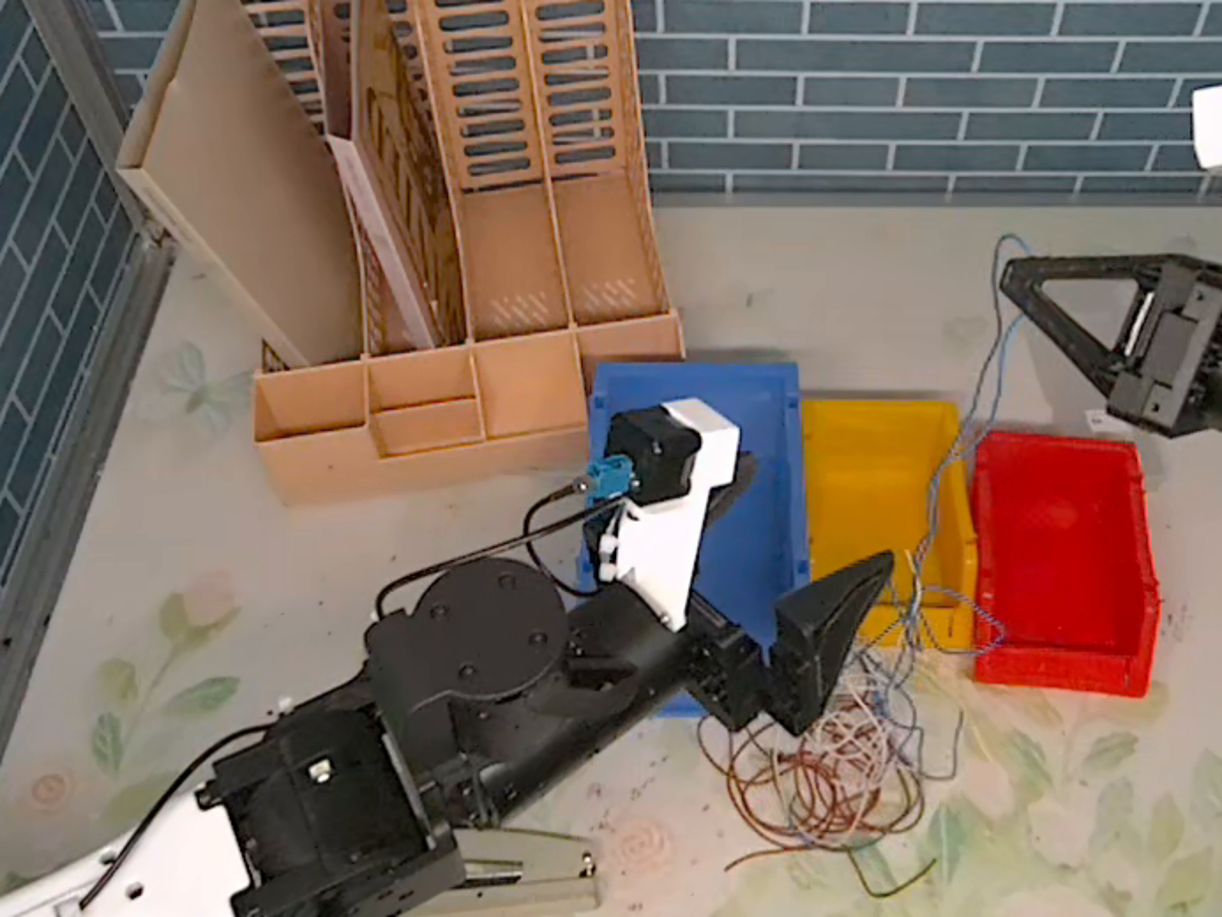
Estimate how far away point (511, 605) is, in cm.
48.0
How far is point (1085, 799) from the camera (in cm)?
88.0
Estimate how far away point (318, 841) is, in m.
0.49
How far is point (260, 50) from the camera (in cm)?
105.3
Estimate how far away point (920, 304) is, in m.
1.17
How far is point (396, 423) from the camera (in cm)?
100.0
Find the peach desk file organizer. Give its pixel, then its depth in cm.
(454, 135), 116.1 cm
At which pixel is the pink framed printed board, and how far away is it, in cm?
(380, 168), 90.4 cm
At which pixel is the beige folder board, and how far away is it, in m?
(221, 138), 0.990 m
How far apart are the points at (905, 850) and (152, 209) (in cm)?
65.4
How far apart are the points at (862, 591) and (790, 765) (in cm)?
34.8
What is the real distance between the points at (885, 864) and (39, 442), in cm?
76.6
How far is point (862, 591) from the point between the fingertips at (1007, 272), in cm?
15.7
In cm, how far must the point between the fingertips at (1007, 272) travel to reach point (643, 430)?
18.0
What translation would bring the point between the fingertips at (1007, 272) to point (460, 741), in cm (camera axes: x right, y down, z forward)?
-22.4, 17.8, -9.1
